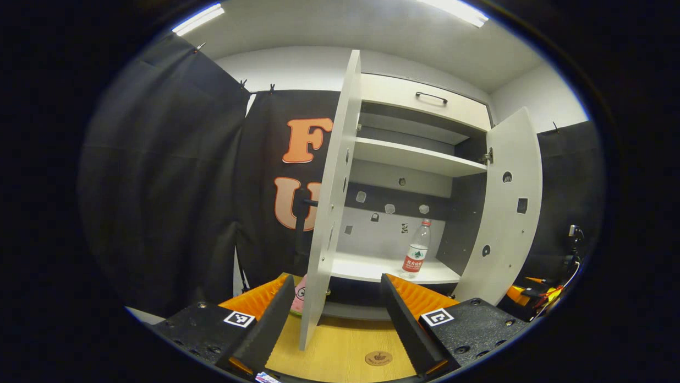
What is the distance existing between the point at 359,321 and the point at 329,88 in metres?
1.514

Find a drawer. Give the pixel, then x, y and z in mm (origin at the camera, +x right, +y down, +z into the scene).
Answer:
(426,103), at (299, -342, 485)

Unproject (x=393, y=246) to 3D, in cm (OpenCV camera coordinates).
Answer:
(23.7, 27.5, 72.5)

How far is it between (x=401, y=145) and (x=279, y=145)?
0.747 m

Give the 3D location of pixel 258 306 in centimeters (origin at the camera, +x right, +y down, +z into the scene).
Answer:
(-5.2, 8.5, 8.1)

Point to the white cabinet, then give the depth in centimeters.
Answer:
[409,158], 59.5 centimeters

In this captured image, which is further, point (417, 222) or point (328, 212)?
point (417, 222)

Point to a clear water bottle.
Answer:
(416,249)

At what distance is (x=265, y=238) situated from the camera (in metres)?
0.956

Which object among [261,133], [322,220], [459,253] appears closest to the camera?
[322,220]

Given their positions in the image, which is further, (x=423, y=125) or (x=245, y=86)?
(x=245, y=86)

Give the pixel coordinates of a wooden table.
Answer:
[348,349]

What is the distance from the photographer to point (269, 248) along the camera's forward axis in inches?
37.66

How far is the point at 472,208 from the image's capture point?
517mm

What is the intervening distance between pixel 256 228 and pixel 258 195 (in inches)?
9.07

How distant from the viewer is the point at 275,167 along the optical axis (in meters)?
0.968

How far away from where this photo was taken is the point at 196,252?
0.591 metres

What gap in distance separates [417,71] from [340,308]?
5.716 feet

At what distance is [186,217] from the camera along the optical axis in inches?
22.01

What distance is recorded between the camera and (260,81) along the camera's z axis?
1043 millimetres

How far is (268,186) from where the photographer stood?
965 mm
